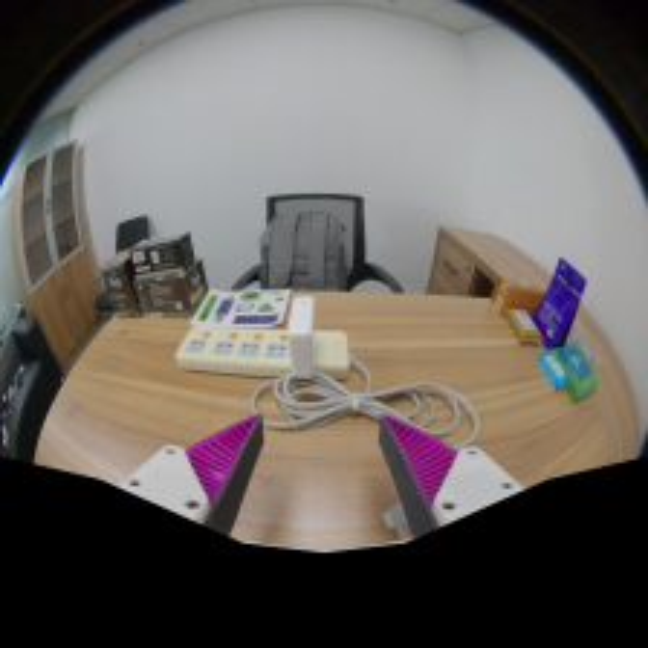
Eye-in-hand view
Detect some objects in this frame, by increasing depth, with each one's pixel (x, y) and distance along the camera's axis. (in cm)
1. white power strip: [475, 481]; 6.9 cm
2. white power adapter: [302, 345]; 28.2 cm
3. coiled white cable: [319, 400]; 32.3 cm
4. white power strip: [218, 351]; 35.2 cm
5. black cardboard box: [157, 253]; 39.3 cm
6. black cardboard box: [120, 273]; 39.8 cm
7. yellow small box: [522, 322]; 42.3 cm
8. black cardboard box: [163, 293]; 43.6 cm
9. sticker sheet: [250, 308]; 50.9 cm
10. gray backpack: [305, 250]; 89.0 cm
11. black office chair: [348, 209]; 98.2 cm
12. wooden cabinet: [458, 270]; 99.3 cm
13. black office chair: [128, 232]; 130.6 cm

